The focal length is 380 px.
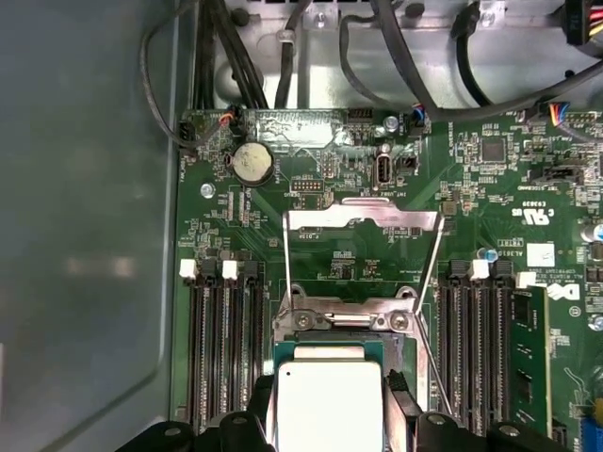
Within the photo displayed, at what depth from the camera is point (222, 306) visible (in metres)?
0.186

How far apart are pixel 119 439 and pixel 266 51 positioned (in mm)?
207

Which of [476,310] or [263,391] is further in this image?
[476,310]

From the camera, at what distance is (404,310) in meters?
0.178

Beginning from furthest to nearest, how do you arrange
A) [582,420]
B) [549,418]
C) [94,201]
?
[582,420]
[549,418]
[94,201]

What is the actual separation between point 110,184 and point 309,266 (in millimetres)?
98

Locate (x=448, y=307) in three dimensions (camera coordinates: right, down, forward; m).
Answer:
(0.073, 0.037, 0.182)

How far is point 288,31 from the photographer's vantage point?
0.685ft

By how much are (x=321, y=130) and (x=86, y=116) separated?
0.109 metres

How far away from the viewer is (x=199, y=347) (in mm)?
184

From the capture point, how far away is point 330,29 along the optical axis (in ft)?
0.694

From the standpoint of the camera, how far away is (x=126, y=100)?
150 millimetres

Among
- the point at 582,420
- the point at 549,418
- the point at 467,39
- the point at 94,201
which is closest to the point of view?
the point at 94,201

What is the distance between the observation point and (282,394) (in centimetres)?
14.4

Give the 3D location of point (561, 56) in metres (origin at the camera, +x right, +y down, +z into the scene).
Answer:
(0.144, -0.097, 0.204)

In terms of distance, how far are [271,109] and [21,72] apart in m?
0.117

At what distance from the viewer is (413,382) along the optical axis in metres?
0.181

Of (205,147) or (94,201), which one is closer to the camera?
(94,201)

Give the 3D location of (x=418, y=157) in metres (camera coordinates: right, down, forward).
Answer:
(0.061, -0.038, 0.190)

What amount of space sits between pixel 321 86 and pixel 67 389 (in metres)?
0.183

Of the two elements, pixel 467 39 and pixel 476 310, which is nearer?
pixel 476 310

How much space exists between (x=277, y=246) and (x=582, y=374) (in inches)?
6.36

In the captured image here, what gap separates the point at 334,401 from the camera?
142mm
